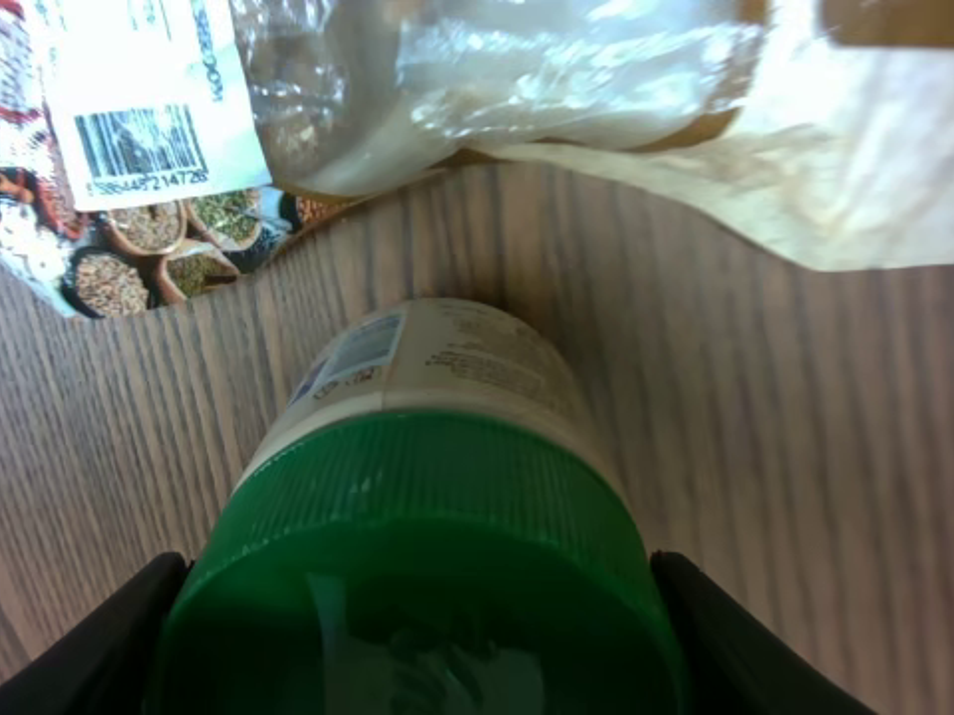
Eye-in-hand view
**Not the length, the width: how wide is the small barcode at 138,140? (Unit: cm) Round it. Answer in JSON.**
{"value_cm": 1}

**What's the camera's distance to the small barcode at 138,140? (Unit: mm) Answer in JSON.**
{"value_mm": 118}

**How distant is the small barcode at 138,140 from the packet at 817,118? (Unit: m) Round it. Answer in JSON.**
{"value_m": 0.12}

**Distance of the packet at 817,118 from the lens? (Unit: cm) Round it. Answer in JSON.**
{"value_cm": 12}

